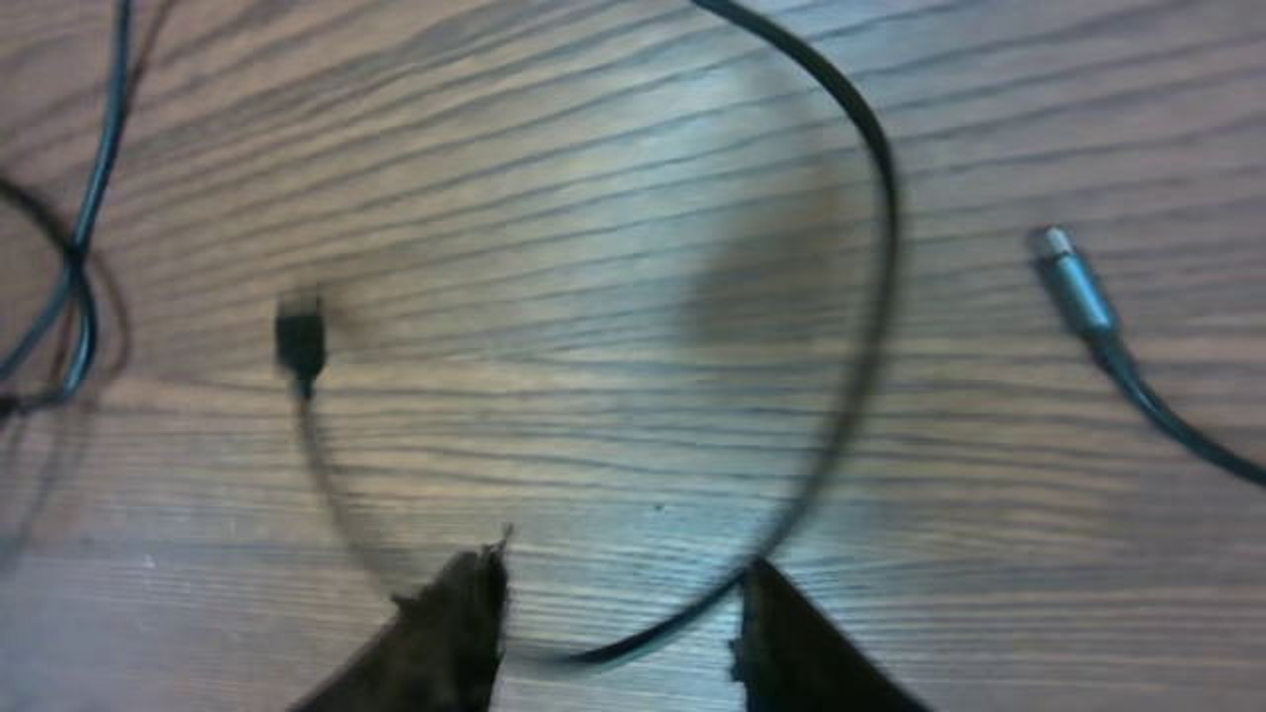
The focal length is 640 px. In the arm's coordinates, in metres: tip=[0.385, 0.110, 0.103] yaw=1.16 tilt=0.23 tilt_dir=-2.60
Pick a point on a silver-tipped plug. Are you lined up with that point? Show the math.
Silver-tipped plug: at (1071, 277)
Spot straight below the gripper: (696, 366)
Offset right in the picture ≈ 0.095 m
Offset up in the picture ≈ 0.033 m
Picture right, in the arm's axes = (cos(yaw), sin(yaw)) = (cos(1.16), sin(1.16)) = (0.399, 0.917)
Picture up, in the arm's axes = (-sin(yaw), cos(yaw)) = (-0.917, 0.399)
Move = offset right * picture right + offset up * picture up = 0.095 * (0.399, 0.917) + 0.033 * (-0.917, 0.399) = (0.008, 0.100) m
Target = tip + move = (0.385, 0.110) + (0.008, 0.100) = (0.393, 0.210) m
Length of the move = sqrt(0.008^2 + 0.100^2) = 0.100 m
Lined up (within 0.02 m)? 0.100 >= 0.02, so no
